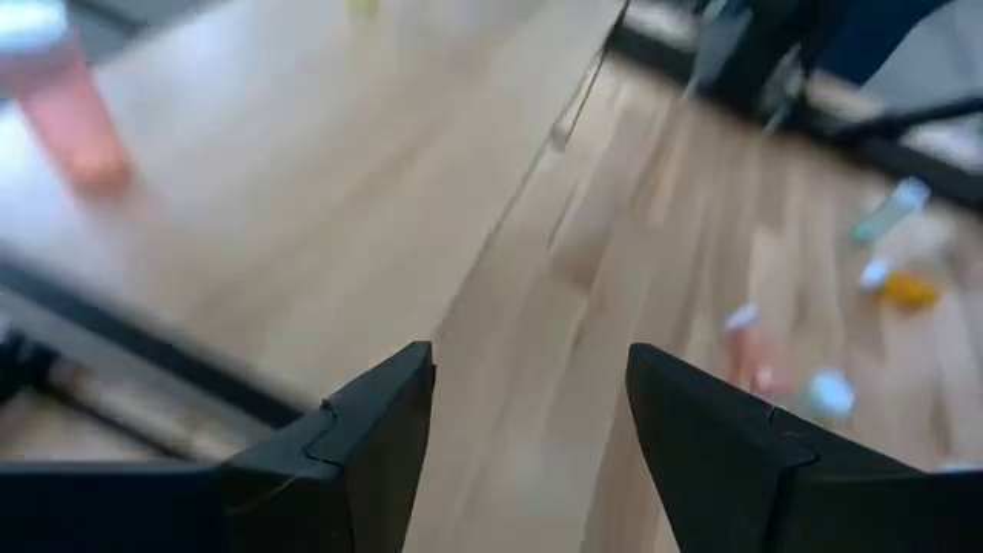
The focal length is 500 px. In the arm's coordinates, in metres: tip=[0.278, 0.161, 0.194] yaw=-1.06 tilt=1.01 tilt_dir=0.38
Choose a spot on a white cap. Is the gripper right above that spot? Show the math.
White cap: pixel (42, 36)
Spot straight below the gripper: (438, 537)
Gap right in the image ≈ -0.140 m
Gap up in the image ≈ 0.088 m
Image right, in the arm's axes = (cos(yaw), sin(yaw)) = (cos(-1.06), sin(-1.06)) = (0.489, -0.872)
Image up, in the arm's axes = (-sin(yaw), cos(yaw)) = (0.872, 0.489)
Move = gap right × image right + gap up × image up = -0.140 × (0.489, -0.872) + 0.088 × (0.872, 0.489) = (0.008, 0.165) m
Target = tip + move = (0.278, 0.161) + (0.008, 0.165) = (0.286, 0.326) m
Distance to move = √(0.008² + 0.165²) = 0.165 m
Lined up (within 0.02 m)? 0.165 ≥ 0.02, so no
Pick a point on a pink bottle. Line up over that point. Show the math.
Pink bottle: pixel (46, 77)
Spot straight below the gripper: (438, 537)
Gap right in the image ≈ -0.144 m
Gap up in the image ≈ 0.086 m
Image right, in the arm's axes = (cos(yaw), sin(yaw)) = (cos(-1.06), sin(-1.06)) = (0.489, -0.872)
Image up, in the arm's axes = (-sin(yaw), cos(yaw)) = (0.872, 0.489)
Move = gap right × image right + gap up × image up = -0.144 × (0.489, -0.872) + 0.086 × (0.872, 0.489) = (0.005, 0.168) m
Target = tip + move = (0.278, 0.161) + (0.005, 0.168) = (0.283, 0.329) m
Distance to move = √(0.005² + 0.168²) = 0.168 m
Already lined up (within 0.02 m)? 0.168 ≥ 0.02, so no
